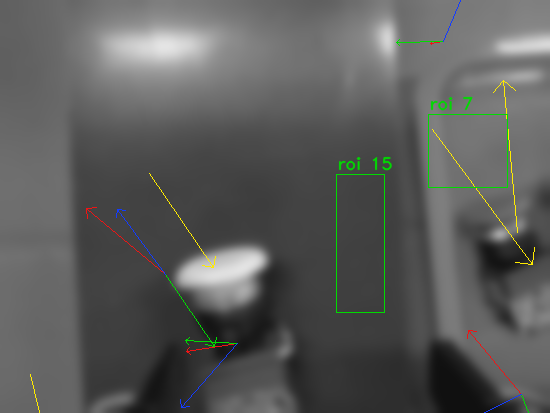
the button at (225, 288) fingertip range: 4.2 cm.
